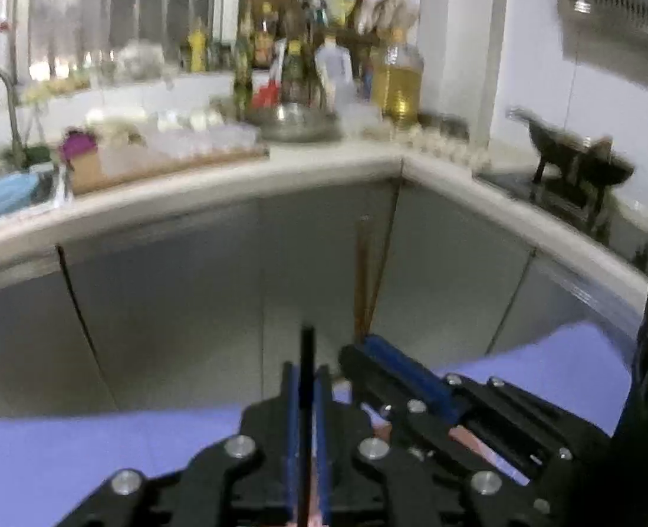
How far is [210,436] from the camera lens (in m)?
0.303

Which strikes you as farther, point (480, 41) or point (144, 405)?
point (480, 41)

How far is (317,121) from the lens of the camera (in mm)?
853

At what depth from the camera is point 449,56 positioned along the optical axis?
1046mm

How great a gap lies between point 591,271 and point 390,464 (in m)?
0.638

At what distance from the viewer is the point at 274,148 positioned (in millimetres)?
766

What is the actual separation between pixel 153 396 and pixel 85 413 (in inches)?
6.33

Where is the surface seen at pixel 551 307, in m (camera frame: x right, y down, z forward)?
(0.445, 0.077, 0.606)

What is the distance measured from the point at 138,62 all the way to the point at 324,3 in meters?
0.553

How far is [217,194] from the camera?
0.590 metres

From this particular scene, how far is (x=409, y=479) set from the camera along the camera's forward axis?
0.070 metres

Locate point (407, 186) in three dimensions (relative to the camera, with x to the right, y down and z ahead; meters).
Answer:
(0.200, -0.187, 0.847)

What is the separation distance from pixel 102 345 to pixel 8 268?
235 mm

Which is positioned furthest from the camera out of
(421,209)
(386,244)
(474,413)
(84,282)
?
(386,244)

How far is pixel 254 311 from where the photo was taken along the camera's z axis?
2.531ft

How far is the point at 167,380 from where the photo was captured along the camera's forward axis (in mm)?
696

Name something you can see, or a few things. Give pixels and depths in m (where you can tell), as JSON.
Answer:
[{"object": "kitchen counter", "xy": [179, 185], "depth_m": 0.550}, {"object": "dark chopstick", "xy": [307, 450]}]

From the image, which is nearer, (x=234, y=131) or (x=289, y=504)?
(x=289, y=504)
